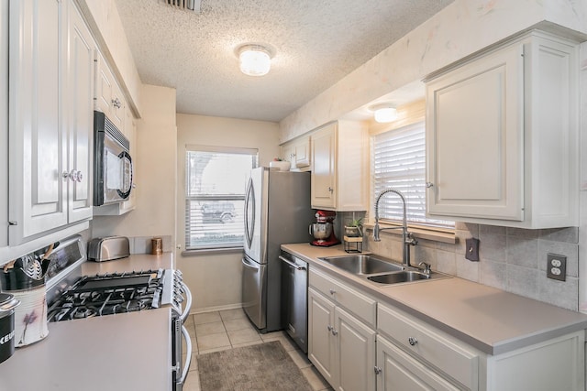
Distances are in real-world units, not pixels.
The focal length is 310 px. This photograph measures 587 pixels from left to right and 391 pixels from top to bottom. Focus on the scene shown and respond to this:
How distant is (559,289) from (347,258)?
4.72 ft

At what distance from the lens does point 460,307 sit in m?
1.44

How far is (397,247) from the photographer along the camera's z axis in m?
2.47

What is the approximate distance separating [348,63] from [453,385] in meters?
2.09

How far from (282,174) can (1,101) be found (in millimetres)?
2637

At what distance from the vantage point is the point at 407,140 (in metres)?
2.48

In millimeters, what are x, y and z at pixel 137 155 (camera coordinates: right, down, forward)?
(-1401, -362, 2779)

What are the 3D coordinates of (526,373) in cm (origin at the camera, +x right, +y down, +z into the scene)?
(90, 68, 119)

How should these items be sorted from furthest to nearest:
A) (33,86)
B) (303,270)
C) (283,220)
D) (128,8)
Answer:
(283,220) → (303,270) → (128,8) → (33,86)

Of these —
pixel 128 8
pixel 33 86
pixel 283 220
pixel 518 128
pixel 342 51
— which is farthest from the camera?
pixel 283 220

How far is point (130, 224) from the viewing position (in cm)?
277

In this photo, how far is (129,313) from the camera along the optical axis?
1.40 meters

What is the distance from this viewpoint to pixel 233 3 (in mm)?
1646

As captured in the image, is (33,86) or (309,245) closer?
(33,86)

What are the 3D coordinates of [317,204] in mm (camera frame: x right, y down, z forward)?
(247, 93, 3150)

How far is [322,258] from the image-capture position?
8.41 feet

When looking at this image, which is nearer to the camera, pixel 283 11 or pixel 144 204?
pixel 283 11

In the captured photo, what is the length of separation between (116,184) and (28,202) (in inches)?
35.9

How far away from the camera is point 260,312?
318 cm

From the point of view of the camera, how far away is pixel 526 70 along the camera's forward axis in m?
1.29

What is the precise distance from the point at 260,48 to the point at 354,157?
49.9 inches

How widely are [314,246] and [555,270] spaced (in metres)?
1.95

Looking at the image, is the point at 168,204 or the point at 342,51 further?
the point at 168,204
